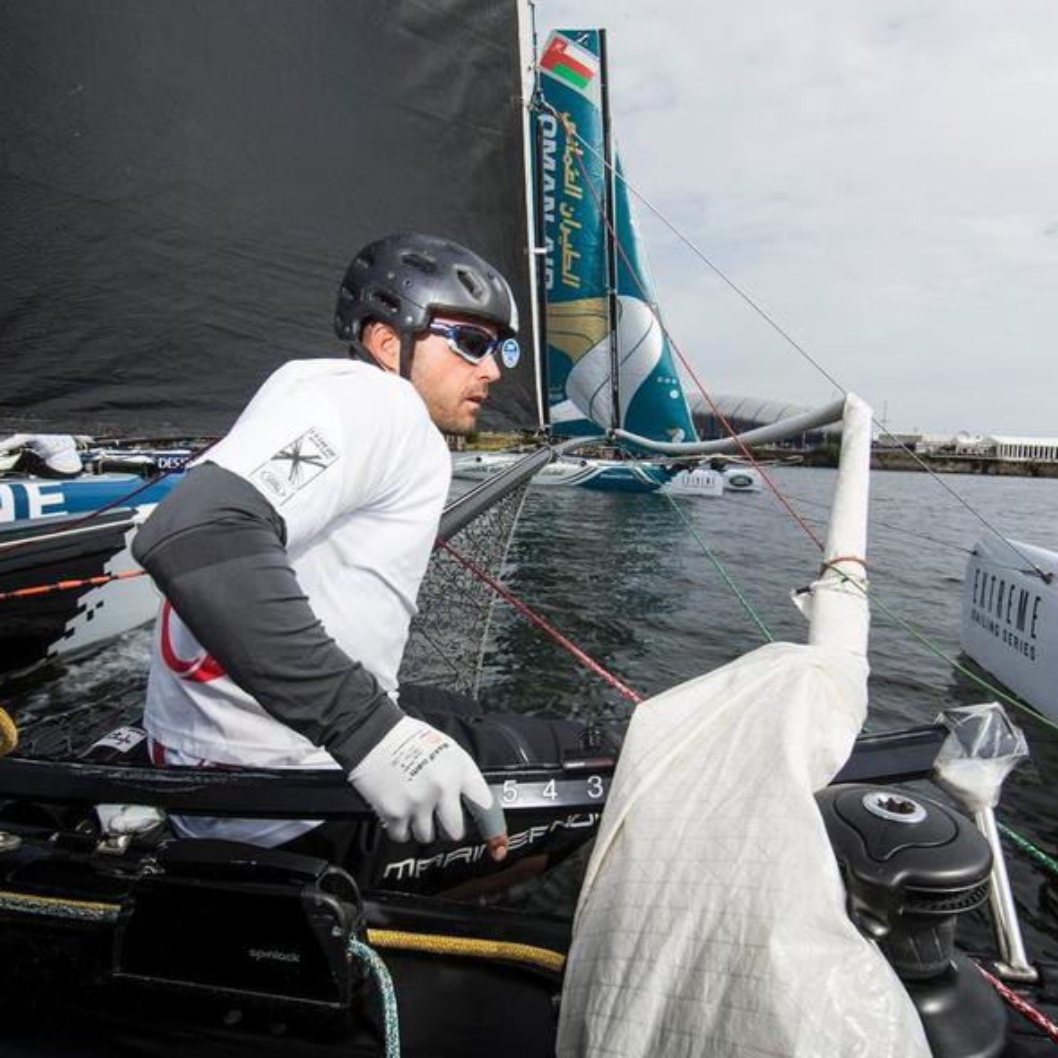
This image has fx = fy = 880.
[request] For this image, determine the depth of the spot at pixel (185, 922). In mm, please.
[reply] 1029 millimeters
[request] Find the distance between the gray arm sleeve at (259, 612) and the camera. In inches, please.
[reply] 46.8 inches
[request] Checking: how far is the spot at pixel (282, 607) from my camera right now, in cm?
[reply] 120.1 centimeters
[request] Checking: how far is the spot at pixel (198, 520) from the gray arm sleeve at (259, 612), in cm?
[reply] 15.2 centimeters
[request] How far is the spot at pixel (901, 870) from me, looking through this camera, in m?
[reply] 0.899 meters
